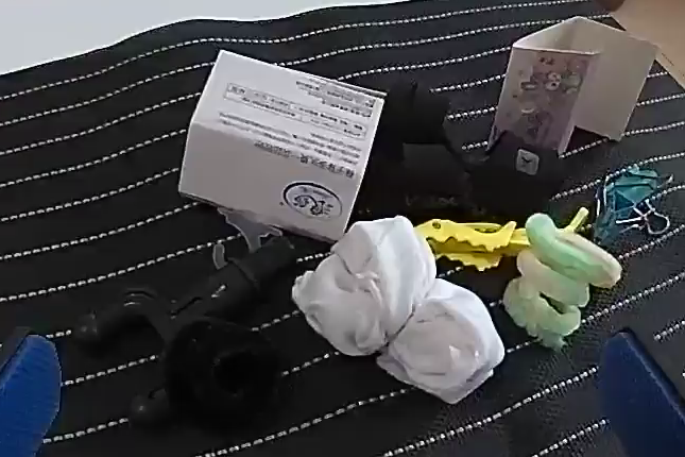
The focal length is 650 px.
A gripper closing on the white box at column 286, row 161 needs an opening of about 64 millimeters.
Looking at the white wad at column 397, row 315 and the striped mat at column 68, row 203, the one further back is the striped mat.
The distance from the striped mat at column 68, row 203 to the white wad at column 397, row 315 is 147 millimeters.
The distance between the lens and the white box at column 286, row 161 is 231 millimeters.
